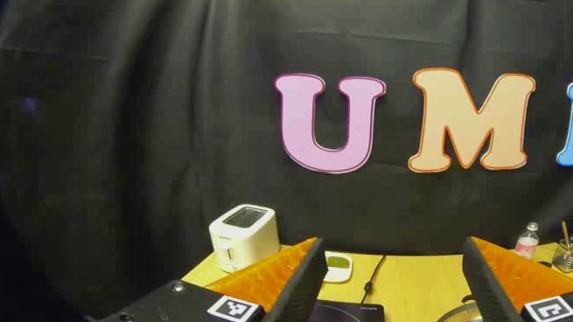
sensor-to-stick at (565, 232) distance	0.478 meters
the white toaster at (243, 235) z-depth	0.687 meters
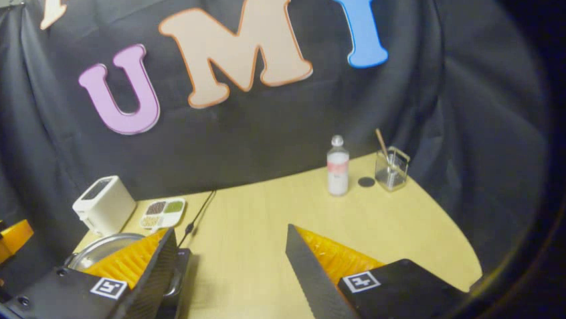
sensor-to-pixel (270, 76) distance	0.564 meters
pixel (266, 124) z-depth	0.647 meters
